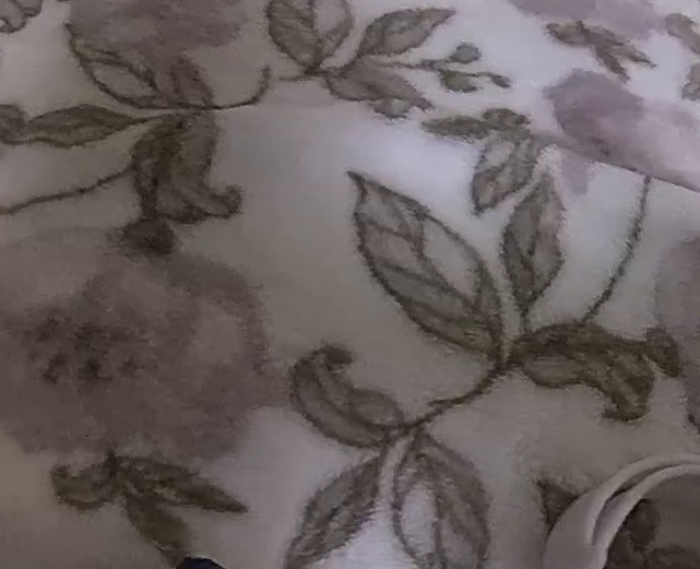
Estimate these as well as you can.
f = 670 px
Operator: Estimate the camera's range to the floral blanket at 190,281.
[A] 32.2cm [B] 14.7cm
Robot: [B] 14.7cm
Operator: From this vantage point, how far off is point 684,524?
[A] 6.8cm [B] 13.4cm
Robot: [B] 13.4cm
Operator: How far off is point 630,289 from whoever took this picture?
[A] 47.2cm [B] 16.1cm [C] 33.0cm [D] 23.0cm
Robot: [B] 16.1cm
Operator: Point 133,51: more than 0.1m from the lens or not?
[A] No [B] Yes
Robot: [B] Yes
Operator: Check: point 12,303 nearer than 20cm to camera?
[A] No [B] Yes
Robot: [B] Yes
